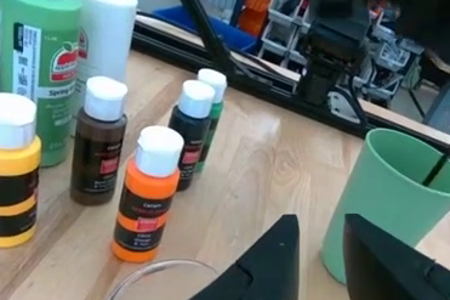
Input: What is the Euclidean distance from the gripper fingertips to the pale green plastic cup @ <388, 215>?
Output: 19.1 cm
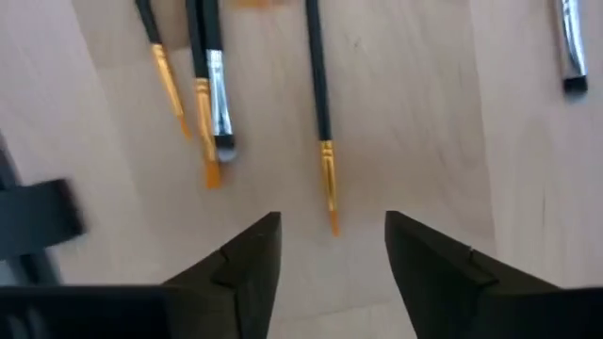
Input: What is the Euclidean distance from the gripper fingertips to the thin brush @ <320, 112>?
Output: 4.2 cm
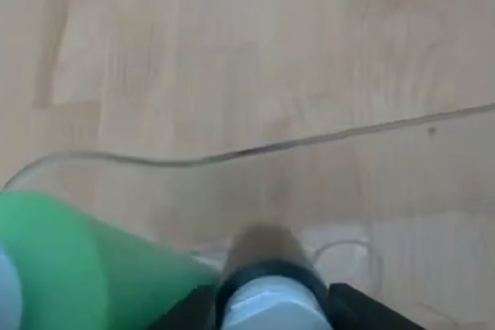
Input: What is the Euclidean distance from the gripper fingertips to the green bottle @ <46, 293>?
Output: 5.6 cm
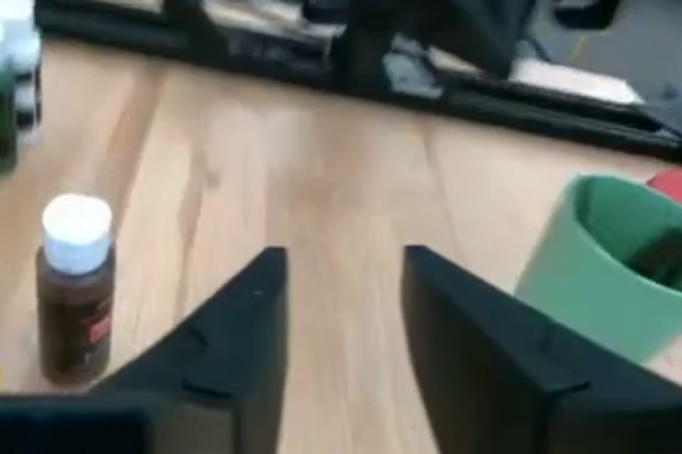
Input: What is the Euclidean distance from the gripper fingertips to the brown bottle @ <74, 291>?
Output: 17.6 cm
